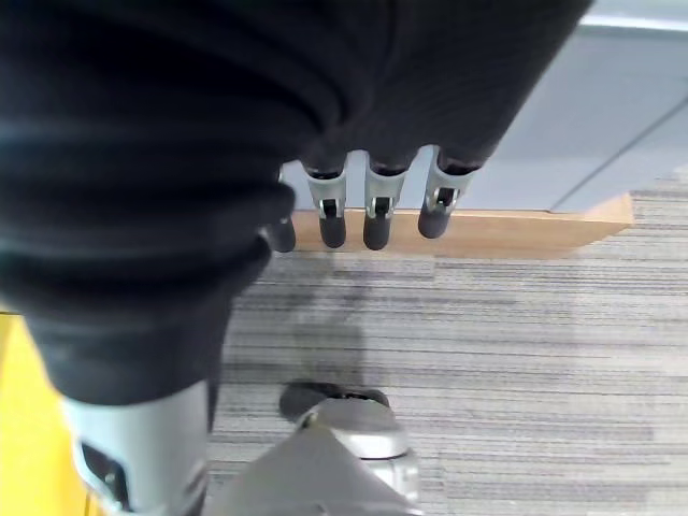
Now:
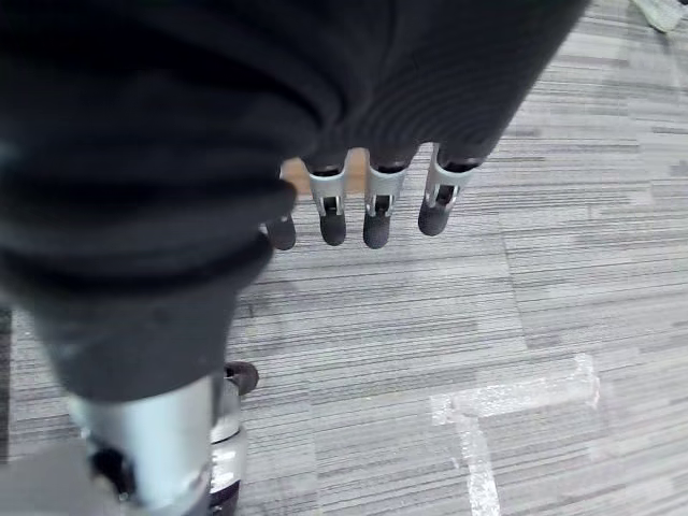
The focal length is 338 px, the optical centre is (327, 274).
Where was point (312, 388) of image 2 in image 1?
[448, 478]
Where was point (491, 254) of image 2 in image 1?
[677, 345]
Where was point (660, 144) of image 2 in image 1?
out of view
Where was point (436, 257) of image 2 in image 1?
[609, 343]
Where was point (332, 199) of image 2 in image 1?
on the gripper
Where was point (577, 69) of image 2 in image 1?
out of view
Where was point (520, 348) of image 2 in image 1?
out of view
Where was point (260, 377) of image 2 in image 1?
hidden
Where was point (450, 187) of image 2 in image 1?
on the gripper
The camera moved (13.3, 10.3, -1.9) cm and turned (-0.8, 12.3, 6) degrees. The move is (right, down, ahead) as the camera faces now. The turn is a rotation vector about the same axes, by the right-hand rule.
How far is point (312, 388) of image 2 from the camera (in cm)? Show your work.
Same point in image 1: (448, 478)
Lens distortion: small
Corrected for the turn = (448, 478) rotated by (0.8, -12.3, -6) degrees = (389, 451)
Shift in x = 389 - 312 = 77 px
Pixels from centre = 389 - 327 = 62 px
Depth = (focal length * move right - pixels from centre * move ahead) / shift = (338 * 13.3 - 62 * (-1.9)) / 77 = (4495.4 - (-117.8)) / 77 = 4613.2 / 77 = 59.9 cm
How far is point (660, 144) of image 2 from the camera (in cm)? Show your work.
Same point in image 1: out of view, so can't triangulate
Estimated depth: about 87.6 cm
